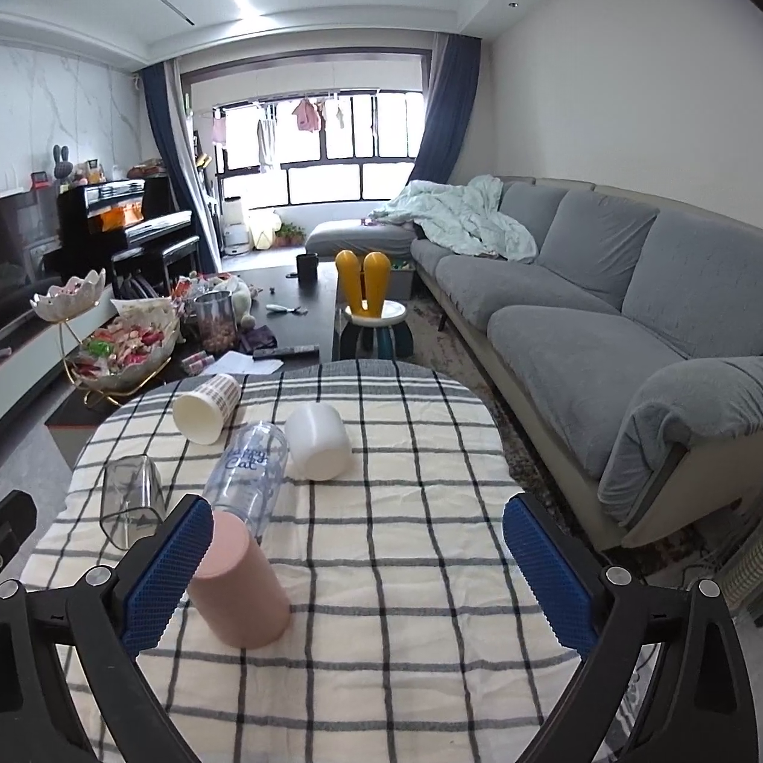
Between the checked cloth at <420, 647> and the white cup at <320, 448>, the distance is 8.7 in.
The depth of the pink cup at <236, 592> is 8.3 in.
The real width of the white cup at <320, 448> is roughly 2.6 in.
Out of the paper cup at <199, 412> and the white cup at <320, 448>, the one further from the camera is the paper cup.
